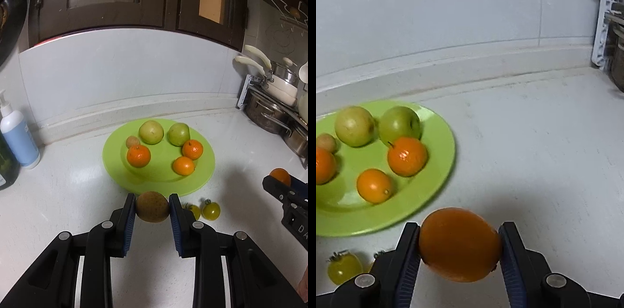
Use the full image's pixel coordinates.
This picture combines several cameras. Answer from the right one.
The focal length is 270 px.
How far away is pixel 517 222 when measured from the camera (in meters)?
0.24

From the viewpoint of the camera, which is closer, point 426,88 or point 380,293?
point 380,293

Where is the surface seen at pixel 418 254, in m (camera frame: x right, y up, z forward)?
(-0.021, -0.042, 0.107)

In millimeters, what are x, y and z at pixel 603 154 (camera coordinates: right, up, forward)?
(165, -1, 307)

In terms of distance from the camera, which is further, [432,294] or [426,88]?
[426,88]

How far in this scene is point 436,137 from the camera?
30.9 centimetres

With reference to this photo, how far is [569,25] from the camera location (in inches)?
17.84

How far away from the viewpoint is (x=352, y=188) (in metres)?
0.27

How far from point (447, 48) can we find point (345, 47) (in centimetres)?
16.2

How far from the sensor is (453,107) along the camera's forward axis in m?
0.39

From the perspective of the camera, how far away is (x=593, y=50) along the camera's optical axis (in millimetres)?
486

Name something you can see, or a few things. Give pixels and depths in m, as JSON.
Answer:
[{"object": "plate", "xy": [438, 136], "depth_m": 0.309}]

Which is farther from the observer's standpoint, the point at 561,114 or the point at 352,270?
the point at 561,114

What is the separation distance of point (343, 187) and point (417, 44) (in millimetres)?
248

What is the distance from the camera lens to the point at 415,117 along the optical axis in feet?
0.99

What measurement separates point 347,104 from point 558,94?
13.31 inches

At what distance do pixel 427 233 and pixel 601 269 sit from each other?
0.17 m

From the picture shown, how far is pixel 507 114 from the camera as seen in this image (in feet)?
1.22
